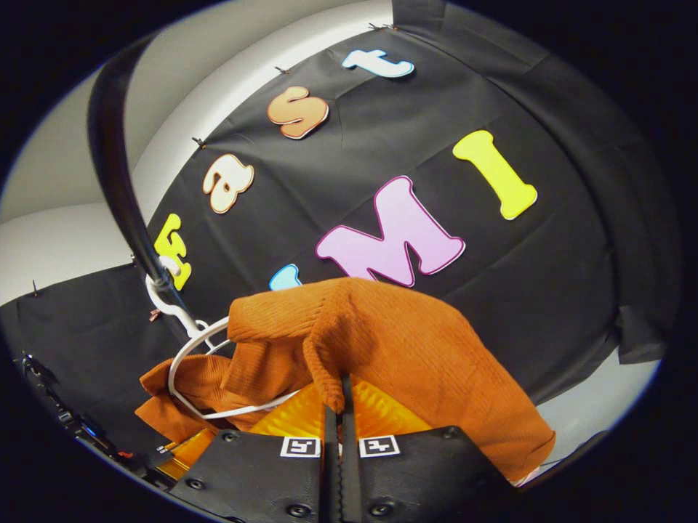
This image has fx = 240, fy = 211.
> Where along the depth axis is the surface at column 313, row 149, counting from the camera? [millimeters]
About 643 mm
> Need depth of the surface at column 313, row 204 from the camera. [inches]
About 25.7 in
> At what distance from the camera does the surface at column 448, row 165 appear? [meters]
About 0.546 m
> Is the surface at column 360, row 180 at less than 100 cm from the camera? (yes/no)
Yes
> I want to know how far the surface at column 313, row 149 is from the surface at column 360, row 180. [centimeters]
About 19.7 cm
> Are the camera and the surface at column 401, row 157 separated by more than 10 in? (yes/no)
Yes
